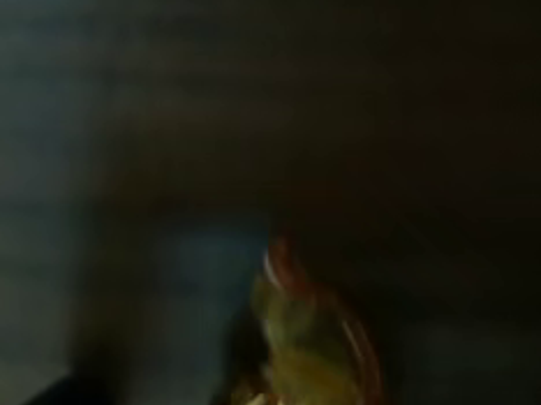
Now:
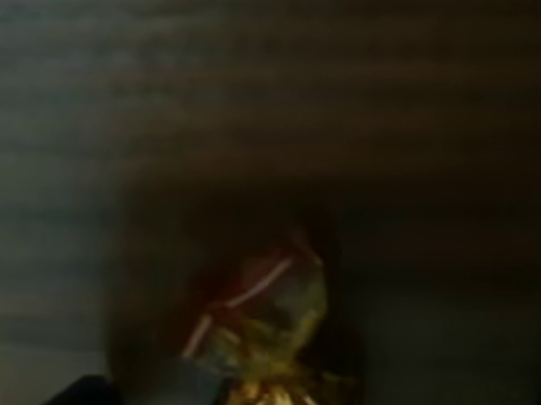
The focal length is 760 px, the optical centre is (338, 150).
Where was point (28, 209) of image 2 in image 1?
out of view
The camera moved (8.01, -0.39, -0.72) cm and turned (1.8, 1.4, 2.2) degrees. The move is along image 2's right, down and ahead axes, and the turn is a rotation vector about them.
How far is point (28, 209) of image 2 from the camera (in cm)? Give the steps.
Match in image 1: out of view, so can't triangulate
Depth by eye ≈ 8.7 cm
